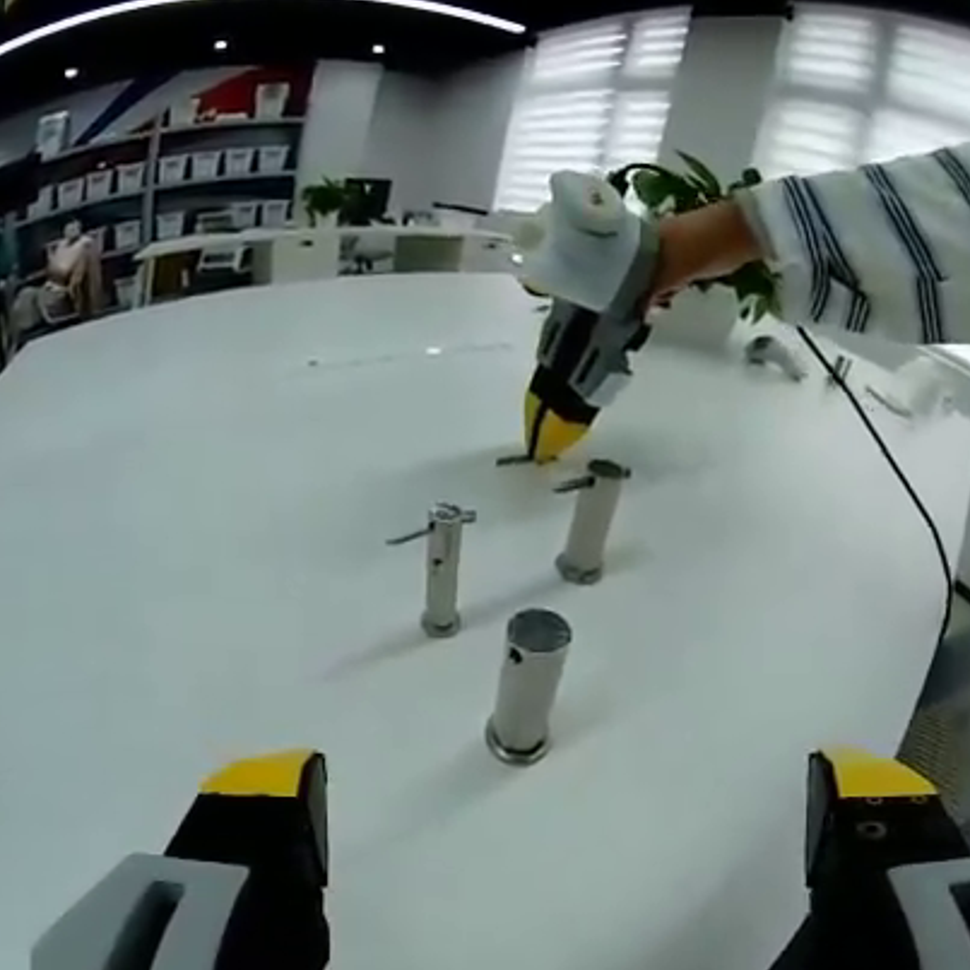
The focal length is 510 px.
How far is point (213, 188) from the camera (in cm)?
289.9
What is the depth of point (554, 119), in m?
2.797
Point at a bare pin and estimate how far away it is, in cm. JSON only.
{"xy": [530, 684], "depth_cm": 15.6}
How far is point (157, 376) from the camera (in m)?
0.405
